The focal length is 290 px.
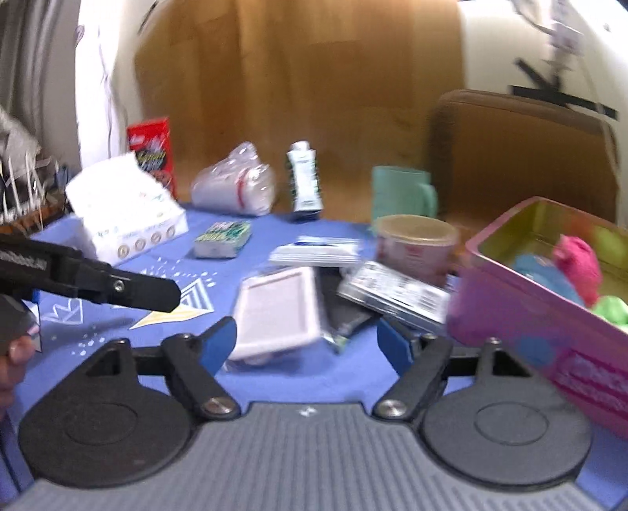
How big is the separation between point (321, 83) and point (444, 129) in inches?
8.77

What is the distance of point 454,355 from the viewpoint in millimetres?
82

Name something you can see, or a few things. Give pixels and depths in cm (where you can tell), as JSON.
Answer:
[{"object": "pink tin", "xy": [550, 326], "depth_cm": 12.4}, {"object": "blue case", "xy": [542, 271], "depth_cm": 20.5}, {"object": "brown chair", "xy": [522, 149], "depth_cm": 32.6}, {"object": "rolled pink cloth", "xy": [577, 261]}, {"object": "green cloth", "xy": [610, 309]}, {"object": "green tissue pack", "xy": [224, 238], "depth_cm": 33.0}]

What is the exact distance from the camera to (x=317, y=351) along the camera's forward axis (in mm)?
194

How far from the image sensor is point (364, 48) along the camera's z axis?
0.39 m

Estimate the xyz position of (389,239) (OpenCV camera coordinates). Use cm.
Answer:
(7.6, -1.1, 25.4)

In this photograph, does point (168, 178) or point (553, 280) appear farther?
point (168, 178)

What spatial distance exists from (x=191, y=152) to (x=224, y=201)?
0.23 m

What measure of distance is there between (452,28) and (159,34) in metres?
0.65

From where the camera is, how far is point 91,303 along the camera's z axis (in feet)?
0.79

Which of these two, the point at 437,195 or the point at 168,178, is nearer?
the point at 437,195

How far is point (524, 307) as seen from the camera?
0.14 m

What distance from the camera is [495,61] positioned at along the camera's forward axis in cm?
31.1

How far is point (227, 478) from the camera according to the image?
0.118ft

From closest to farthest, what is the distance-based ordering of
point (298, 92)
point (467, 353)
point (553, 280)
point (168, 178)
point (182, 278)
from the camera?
1. point (467, 353)
2. point (553, 280)
3. point (182, 278)
4. point (298, 92)
5. point (168, 178)

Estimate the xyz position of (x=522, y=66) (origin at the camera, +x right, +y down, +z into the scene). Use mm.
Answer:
(344, -292, 290)

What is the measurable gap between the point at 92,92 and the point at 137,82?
0.16 meters

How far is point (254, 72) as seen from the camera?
1.591 feet
